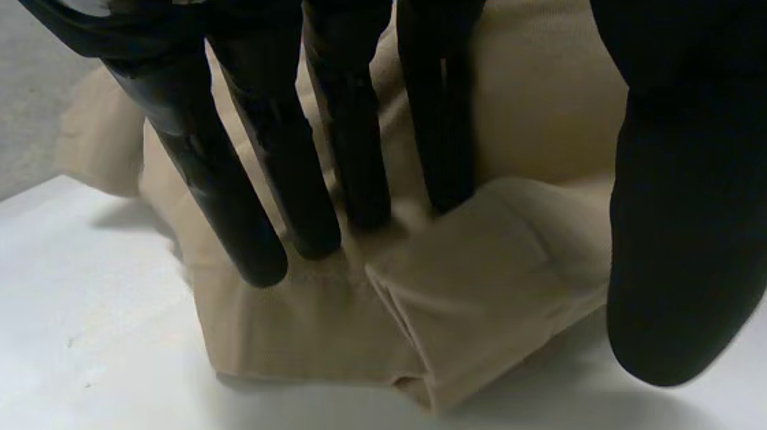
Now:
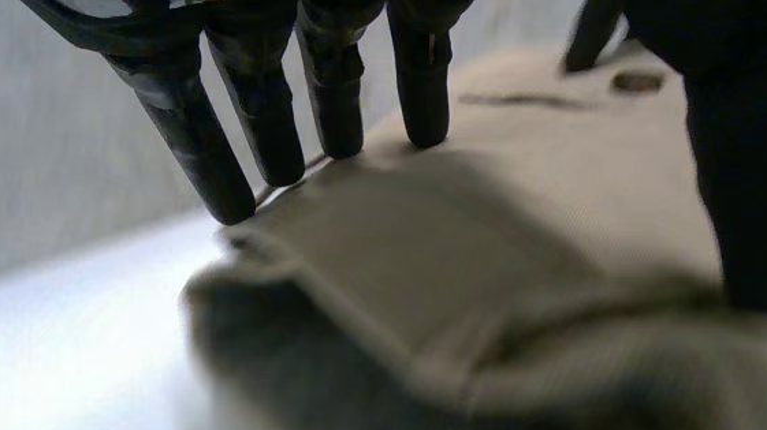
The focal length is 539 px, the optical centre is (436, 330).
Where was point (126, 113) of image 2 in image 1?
out of view
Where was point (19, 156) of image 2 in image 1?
out of view
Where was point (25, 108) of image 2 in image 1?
out of view
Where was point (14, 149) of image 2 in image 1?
out of view
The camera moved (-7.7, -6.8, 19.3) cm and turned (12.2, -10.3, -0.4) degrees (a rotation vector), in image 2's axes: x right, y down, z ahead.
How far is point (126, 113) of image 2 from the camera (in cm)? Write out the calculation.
In image 1: out of view, so can't triangulate
Depth by eye ≈ 47.4 cm
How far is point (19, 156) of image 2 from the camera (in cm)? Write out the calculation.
In image 1: out of view, so can't triangulate
Depth by eye ≈ 44.5 cm
